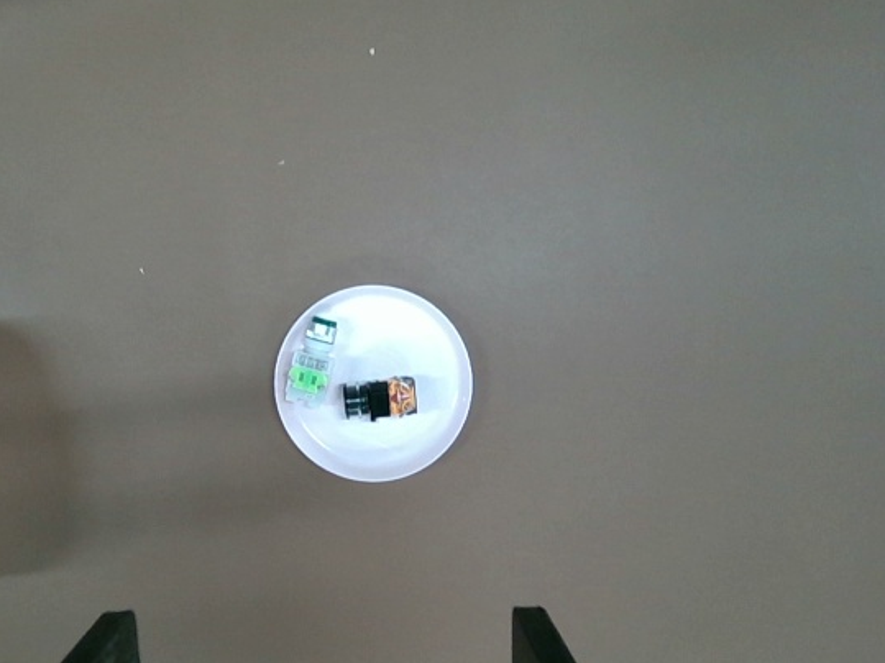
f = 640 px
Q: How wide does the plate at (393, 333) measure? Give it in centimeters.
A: The true width of the plate at (393, 333) is 18.5 cm.
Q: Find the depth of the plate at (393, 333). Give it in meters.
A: The z-distance from the camera to the plate at (393, 333) is 0.600 m.
